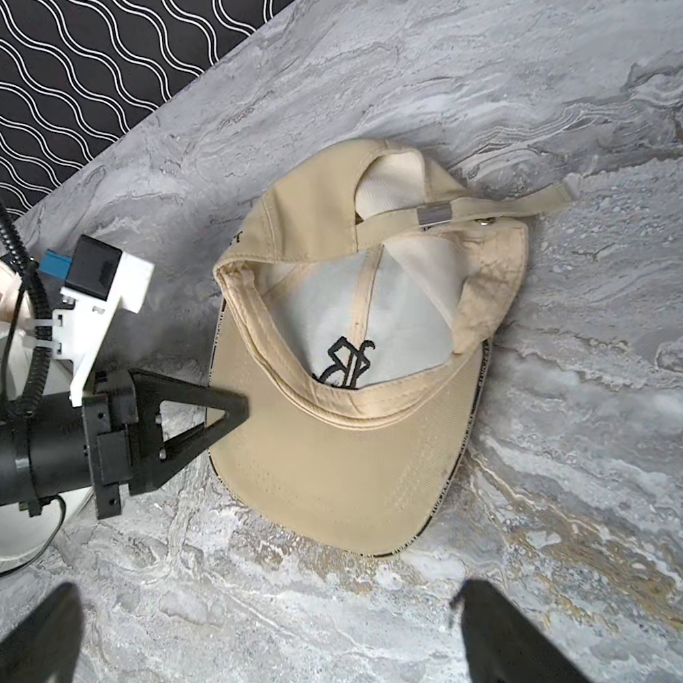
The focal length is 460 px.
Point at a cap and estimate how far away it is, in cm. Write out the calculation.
Location: (351, 457)
Edges: (270, 519), (425, 157)
Size in the image = sqrt((425 - 270)^2 + (519 - 157)^2) = 394 px
Physical size ≈ 26.3 cm
Distance = focal length * physical size / size in the image = 460 * 26.3 / 394 = 30.7 cm
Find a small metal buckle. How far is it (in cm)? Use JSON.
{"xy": [434, 215], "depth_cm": 29.4}
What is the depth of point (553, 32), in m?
0.32
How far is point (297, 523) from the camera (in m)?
0.32
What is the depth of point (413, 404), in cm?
29.7
